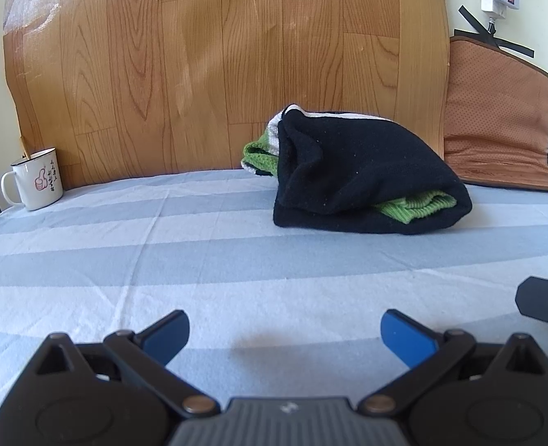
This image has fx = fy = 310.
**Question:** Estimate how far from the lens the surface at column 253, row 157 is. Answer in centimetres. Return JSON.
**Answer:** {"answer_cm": 30.1}

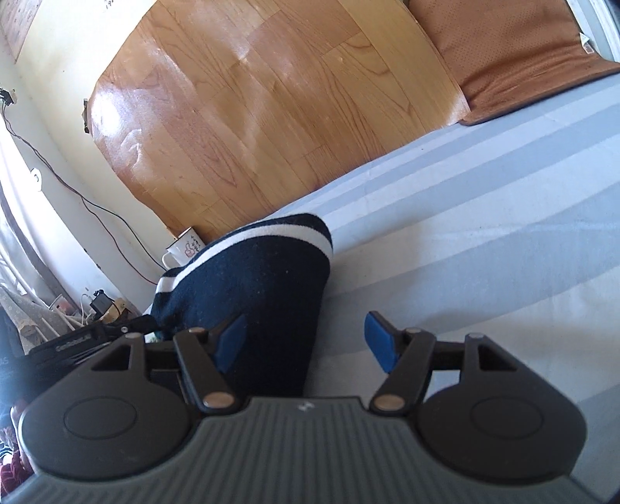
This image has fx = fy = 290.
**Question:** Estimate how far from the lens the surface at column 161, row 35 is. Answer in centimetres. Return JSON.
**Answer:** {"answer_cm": 43.3}

